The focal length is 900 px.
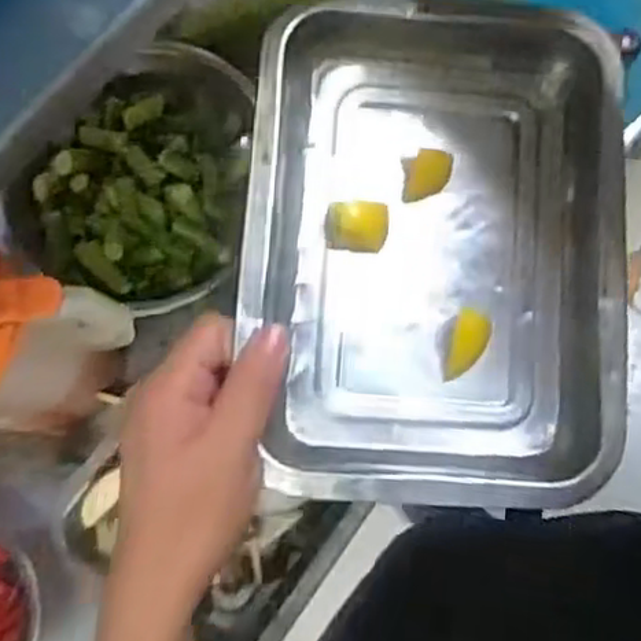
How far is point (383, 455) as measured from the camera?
1.488 feet

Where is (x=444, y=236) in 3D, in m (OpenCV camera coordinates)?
(0.066, -0.045, 0.473)

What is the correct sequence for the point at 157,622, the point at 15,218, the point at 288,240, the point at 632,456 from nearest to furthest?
1. the point at 157,622
2. the point at 288,240
3. the point at 15,218
4. the point at 632,456

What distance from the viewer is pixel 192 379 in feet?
1.360

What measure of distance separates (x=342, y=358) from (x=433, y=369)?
0.153 feet

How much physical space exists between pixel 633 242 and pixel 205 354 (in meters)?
1.251

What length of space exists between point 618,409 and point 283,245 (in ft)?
0.605

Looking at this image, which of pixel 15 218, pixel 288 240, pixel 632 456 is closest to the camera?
pixel 288 240

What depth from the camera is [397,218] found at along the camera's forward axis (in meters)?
0.475

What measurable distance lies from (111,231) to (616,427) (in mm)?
423

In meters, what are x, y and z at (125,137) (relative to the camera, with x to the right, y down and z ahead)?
(-0.147, -0.140, 0.701)

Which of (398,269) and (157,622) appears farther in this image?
(398,269)

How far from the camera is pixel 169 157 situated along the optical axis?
2.294ft

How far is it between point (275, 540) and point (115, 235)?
0.254 m

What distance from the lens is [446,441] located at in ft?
1.492

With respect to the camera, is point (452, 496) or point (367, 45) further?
point (367, 45)

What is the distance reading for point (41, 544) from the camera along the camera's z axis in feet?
2.200

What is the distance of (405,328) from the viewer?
46.7 cm

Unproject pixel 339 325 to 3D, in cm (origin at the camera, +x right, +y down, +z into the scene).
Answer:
(1.1, 0.2, 46.6)

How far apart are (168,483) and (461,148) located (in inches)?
8.98

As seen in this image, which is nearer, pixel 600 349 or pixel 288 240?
pixel 600 349

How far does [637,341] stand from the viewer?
4.996ft

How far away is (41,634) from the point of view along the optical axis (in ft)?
2.176
